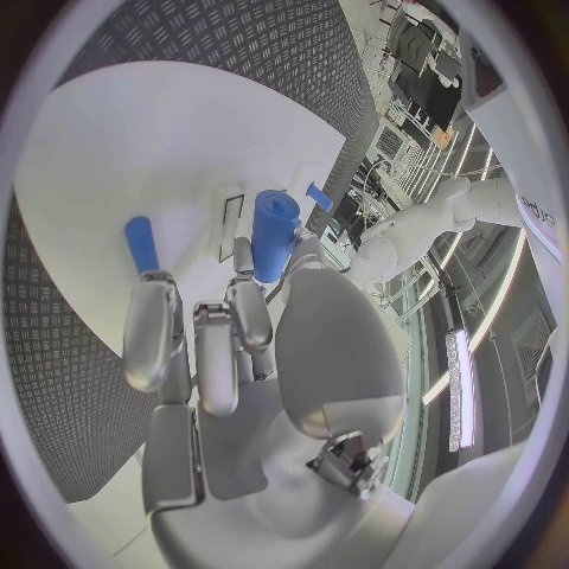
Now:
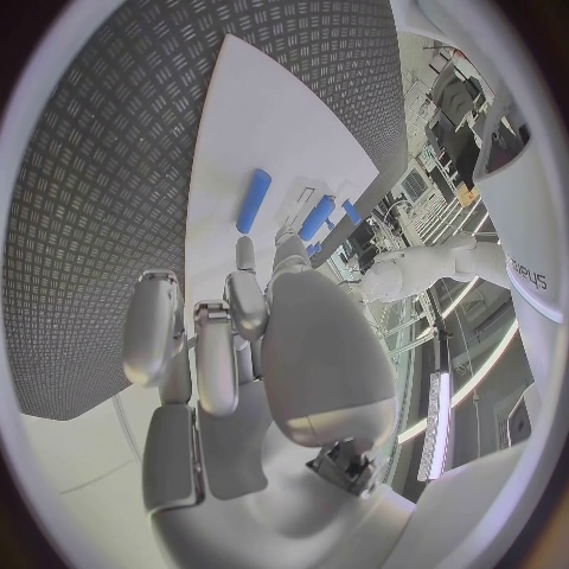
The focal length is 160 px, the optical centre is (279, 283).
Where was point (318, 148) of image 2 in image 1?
[227, 136]
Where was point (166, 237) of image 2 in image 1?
[82, 342]
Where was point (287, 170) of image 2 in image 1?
[186, 192]
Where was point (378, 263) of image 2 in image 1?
[367, 242]
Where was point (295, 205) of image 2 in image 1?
[224, 229]
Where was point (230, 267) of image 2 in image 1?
hidden
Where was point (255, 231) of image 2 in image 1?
[186, 281]
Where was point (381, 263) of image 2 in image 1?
[370, 241]
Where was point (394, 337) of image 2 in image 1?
[399, 301]
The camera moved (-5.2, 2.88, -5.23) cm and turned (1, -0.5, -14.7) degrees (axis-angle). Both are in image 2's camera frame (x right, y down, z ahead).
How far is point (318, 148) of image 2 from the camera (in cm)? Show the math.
Same point in image 1: (227, 136)
Lens distortion: too large to triangulate
Depth by eye ≈ 13.8 cm
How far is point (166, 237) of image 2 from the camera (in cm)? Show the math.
Same point in image 1: (82, 342)
Lens distortion: too large to triangulate
Depth by eye ≈ 11.2 cm
